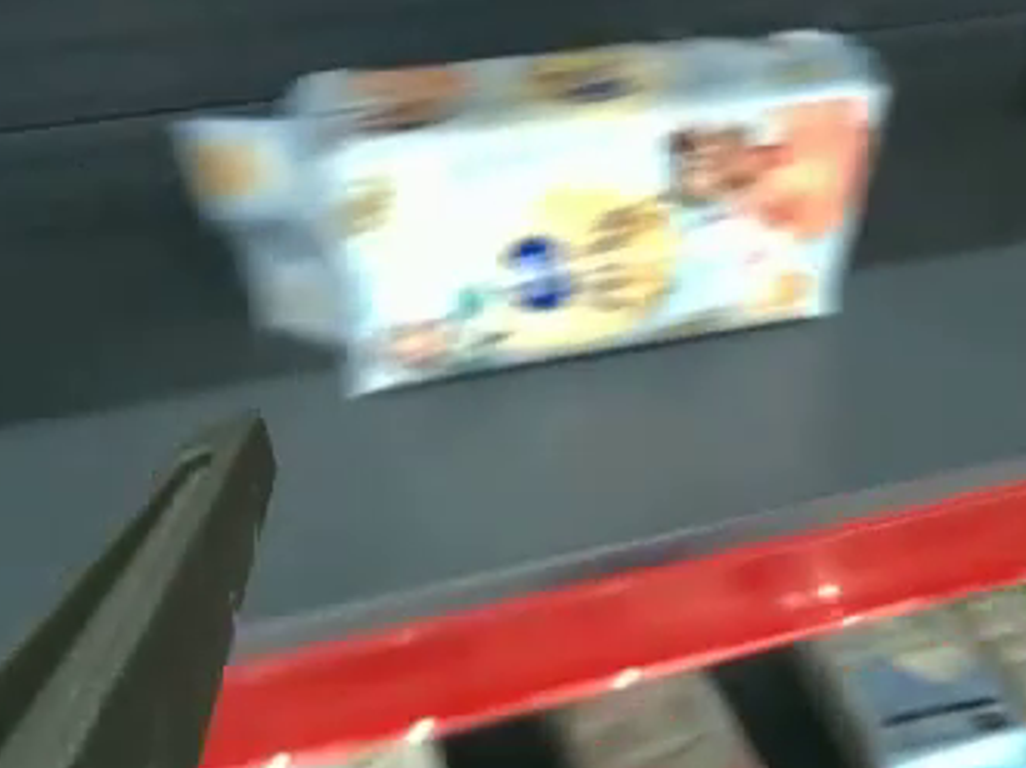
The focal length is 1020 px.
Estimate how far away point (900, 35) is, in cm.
59.0
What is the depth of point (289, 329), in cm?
45.1
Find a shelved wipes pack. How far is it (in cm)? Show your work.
Location: (547, 205)
Opposite edges: (523, 56), (574, 355)
Span in the image = sqrt((574 - 523)^2 + (355 - 56)^2) = 303 px
Physical span ≈ 11.6 cm
Distance from the camera = focal length * physical span / span in the image = 1020 * 11.6 / 303 = 39.0 cm
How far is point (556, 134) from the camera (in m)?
0.355
